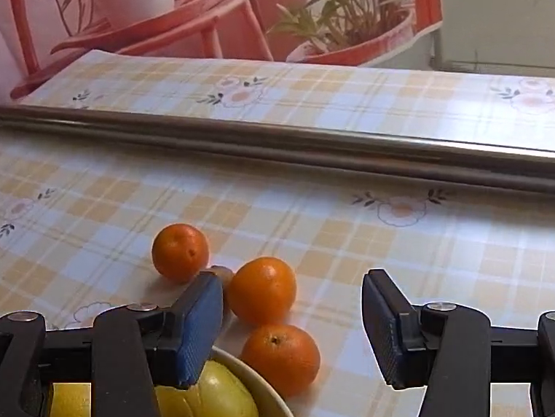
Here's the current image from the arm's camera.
Input: Before the grasp: does the orange at pixel x=281, y=353 fit within a 8 cm grip aperture? Answer in JSON.
Output: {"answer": true}
Input: Compare the long metal pole with the orange at pixel x=281, y=353: which one is closer to the camera? Answer in JSON.
Output: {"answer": "orange"}
